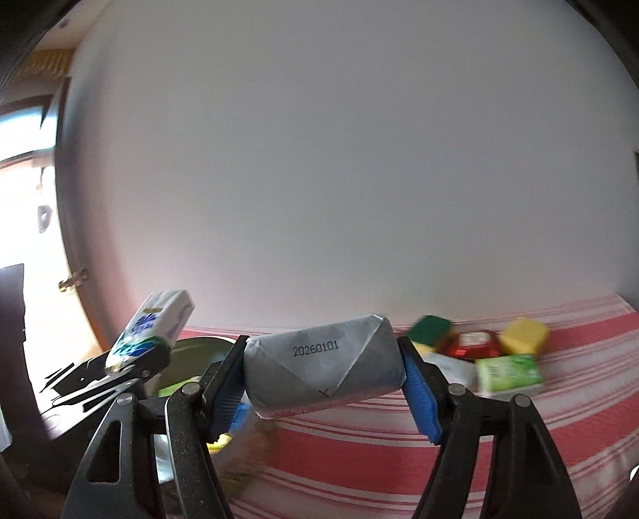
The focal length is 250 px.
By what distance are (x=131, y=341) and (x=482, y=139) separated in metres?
0.45

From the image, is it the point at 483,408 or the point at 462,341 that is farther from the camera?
the point at 462,341

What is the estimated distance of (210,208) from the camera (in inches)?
16.34

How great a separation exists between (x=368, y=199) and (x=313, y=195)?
0.08m

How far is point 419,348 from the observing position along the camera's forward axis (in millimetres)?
284

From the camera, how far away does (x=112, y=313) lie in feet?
2.41

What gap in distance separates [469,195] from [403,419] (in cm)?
28.7

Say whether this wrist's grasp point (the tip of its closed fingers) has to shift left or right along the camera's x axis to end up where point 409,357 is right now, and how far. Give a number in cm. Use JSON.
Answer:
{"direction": "right", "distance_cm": 3.5}

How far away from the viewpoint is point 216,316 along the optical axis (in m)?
0.51

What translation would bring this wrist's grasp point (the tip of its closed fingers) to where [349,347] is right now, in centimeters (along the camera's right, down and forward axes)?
(1.0, -0.4, -2.9)

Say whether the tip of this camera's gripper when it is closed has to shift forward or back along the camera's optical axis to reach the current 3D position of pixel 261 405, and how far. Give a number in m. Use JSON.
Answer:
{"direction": "back", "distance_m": 0.040}

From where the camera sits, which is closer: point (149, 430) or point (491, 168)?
point (149, 430)

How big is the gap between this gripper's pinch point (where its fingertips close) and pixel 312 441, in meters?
0.16

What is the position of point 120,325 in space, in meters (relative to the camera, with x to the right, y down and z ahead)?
(-0.836, 0.224, 0.741)

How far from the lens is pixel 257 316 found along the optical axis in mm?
467

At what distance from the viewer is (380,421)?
21.6 cm

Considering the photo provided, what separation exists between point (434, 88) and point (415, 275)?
0.898 ft

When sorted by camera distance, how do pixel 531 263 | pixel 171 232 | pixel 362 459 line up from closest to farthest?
1. pixel 362 459
2. pixel 531 263
3. pixel 171 232

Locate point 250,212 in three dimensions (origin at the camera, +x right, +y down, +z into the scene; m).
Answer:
(-0.122, -0.098, 0.392)

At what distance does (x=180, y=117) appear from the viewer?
0.36m

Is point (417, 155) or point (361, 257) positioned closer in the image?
point (417, 155)

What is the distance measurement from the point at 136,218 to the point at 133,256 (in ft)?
0.41

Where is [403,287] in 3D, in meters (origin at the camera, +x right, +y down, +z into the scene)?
(0.121, 0.025, 0.356)

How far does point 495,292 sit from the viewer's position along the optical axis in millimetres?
311

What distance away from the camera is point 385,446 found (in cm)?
18.3

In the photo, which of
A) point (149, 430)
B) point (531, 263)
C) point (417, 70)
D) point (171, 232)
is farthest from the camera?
point (171, 232)

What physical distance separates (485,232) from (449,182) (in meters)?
0.09
